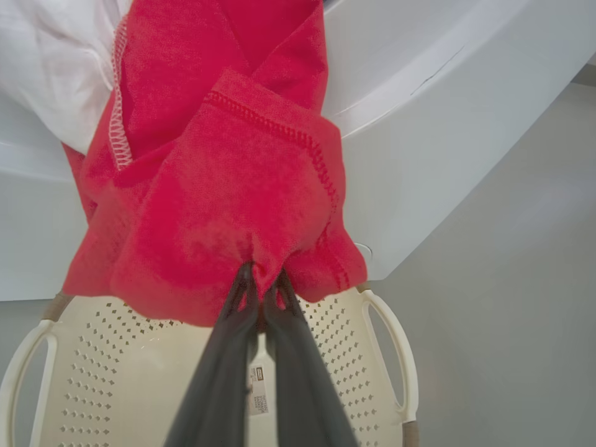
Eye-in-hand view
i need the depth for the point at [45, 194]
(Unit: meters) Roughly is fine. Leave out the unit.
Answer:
0.20
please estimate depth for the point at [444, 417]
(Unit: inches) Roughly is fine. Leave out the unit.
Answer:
15
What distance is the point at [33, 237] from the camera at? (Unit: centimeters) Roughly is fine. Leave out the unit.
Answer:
23
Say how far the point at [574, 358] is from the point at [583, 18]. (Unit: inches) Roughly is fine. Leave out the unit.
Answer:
19
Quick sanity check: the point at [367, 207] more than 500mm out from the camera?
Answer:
Nope
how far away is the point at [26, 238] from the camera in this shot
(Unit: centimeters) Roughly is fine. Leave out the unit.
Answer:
23
